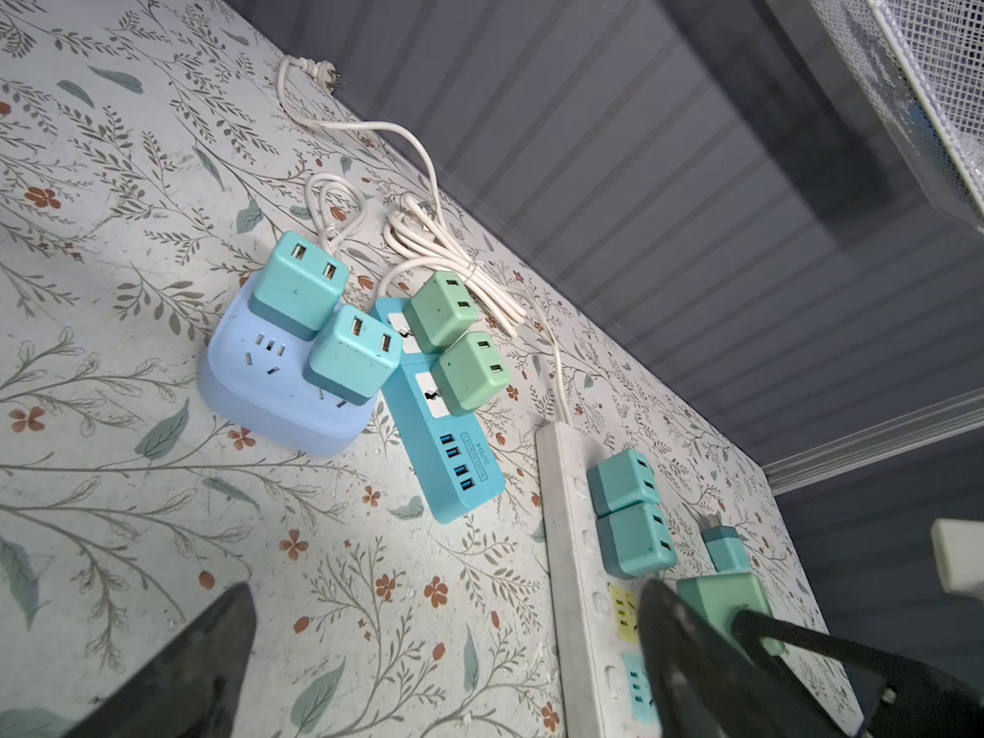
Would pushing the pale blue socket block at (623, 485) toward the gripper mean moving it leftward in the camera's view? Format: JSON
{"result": "yes"}
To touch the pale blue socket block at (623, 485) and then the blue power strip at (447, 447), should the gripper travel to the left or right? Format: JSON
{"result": "left"}
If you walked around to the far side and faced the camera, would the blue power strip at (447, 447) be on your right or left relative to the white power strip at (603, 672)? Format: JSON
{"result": "right"}
